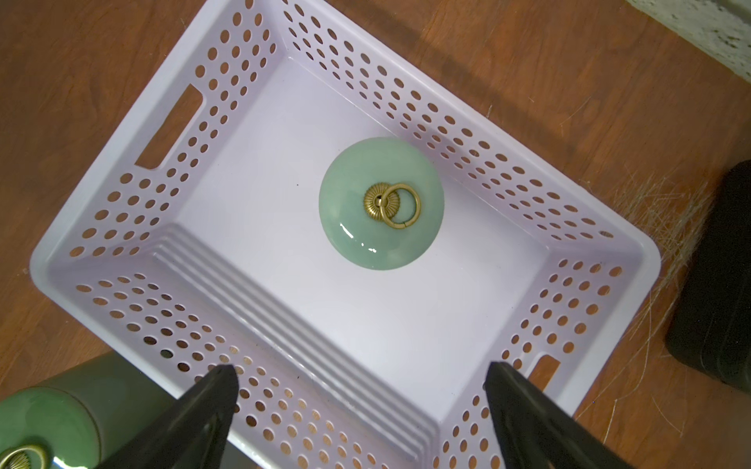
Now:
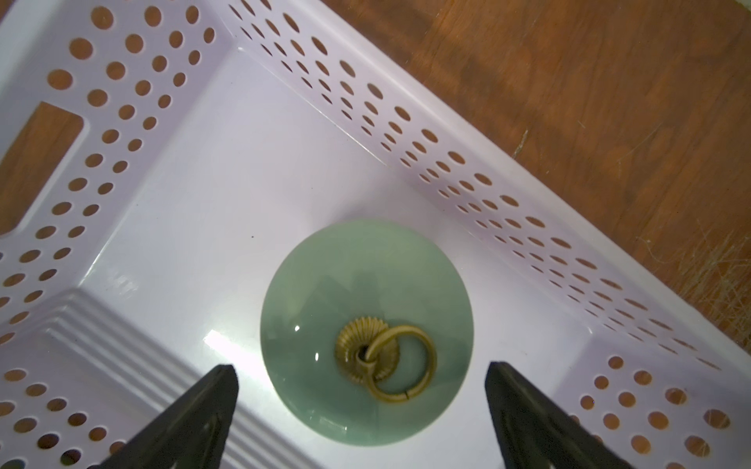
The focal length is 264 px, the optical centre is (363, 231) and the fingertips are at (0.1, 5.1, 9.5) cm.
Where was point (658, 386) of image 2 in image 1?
[586, 266]
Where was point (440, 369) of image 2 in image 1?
[424, 211]
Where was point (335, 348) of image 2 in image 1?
[364, 203]
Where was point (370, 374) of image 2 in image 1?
[384, 210]
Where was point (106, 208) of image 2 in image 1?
[201, 164]
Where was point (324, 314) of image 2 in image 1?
[356, 192]
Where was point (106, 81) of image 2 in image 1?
[219, 74]
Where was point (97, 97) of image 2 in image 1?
[213, 83]
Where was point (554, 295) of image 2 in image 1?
[520, 224]
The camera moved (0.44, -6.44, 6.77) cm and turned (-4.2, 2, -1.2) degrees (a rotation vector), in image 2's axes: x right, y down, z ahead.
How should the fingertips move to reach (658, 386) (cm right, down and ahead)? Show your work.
Same point in image 1: (586, 266)
Lens distortion: small
With the camera's turn undone = (586, 266) rotated by (4.2, -2, 1.2) degrees = (569, 250)
Shift in y = 250 − 386 = -136 px
Pixels from centre = 250 − 231 = 19 px
Depth = (focal length × move down − pixels from centre × move ahead) / shift = (264 × (-6.44) − 19 × 6.77) / (-136) = (-1700.16 − 128.63) / (-136) = -1828.79 / (-136) = 13.4 cm
Right of the camera ≈ 15.1 cm
Down from the camera ≈ 7.3 cm
Offset = (right, down, depth) − fingertips = (15.1, 7.3, 13.4) − (0.1, 5.1, 9.5) = (15.0, 2.2, 3.9) cm
Would the fingertips close on that exact spot? no
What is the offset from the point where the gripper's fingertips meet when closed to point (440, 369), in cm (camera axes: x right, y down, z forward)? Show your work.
Same point in image 1: (424, 211)
Lens distortion: small
With the camera's turn undone = (424, 211) rotated by (4.2, -2, 1.2) degrees = (415, 193)
Shift in y = 193 − 369 = -176 px
Pixels from centre = 193 − 231 = -38 px
Depth = (focal length × move down − pixels from centre × move ahead) / shift = (264 × (-6.44) − (-38) × 6.77) / (-176) = (-1700.16 − (-257.26)) / (-176) = -1442.9 / (-176) = 8.2 cm
Right of the camera ≈ 2.4 cm
Down from the camera ≈ 4.0 cm
Offset = (right, down, depth) − fingertips = (2.4, 4.0, 8.2) − (0.1, 5.1, 9.5) = (2.3, -1.1, -1.3) cm
Would the fingertips close on that exact spot? maybe
